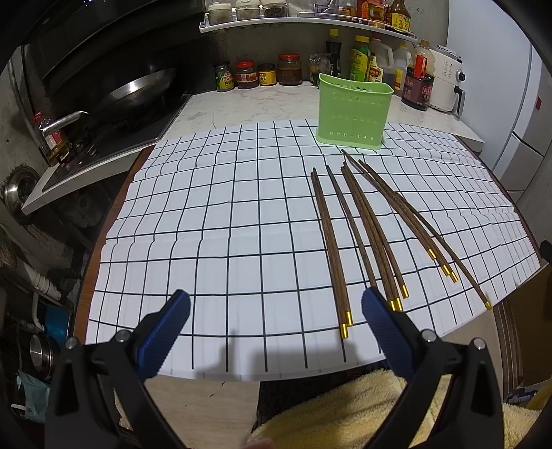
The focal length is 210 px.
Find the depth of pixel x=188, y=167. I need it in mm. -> In this image, the depth of pixel x=188, y=167 is roughly 369 millimeters.
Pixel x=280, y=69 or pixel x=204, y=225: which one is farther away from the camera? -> Given pixel x=280, y=69 and pixel x=204, y=225, the farther one from the lens is pixel x=280, y=69.
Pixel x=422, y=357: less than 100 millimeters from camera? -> yes
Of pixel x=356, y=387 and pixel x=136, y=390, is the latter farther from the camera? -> no
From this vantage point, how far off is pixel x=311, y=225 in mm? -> The depth of pixel x=311, y=225 is 279 millimeters.
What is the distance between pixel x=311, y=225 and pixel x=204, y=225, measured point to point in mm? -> The segment joining pixel x=311, y=225 and pixel x=204, y=225 has a length of 147 millimeters.
